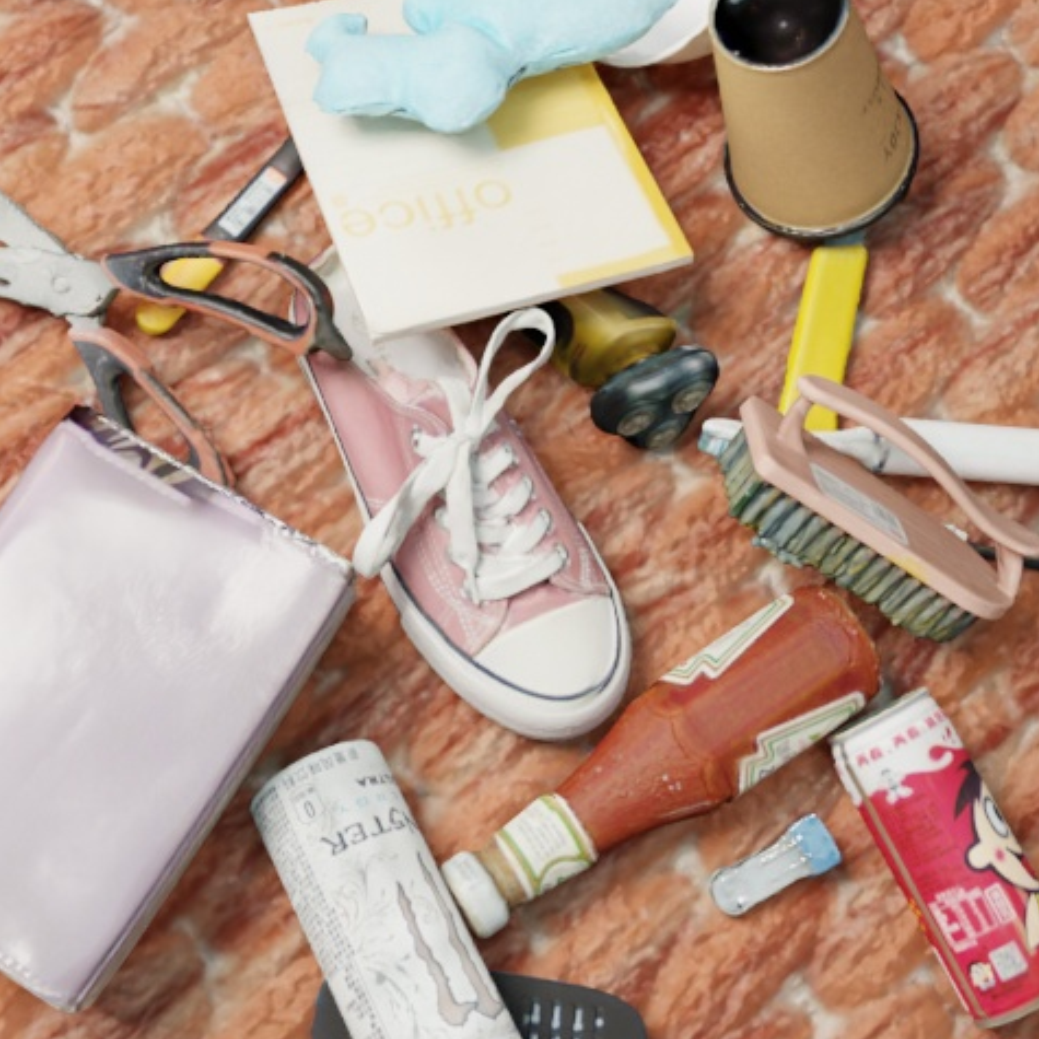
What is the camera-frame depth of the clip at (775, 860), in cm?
85.8
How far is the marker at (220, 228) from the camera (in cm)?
90.9
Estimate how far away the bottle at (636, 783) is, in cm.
84.4
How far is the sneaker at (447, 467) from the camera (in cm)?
85.2
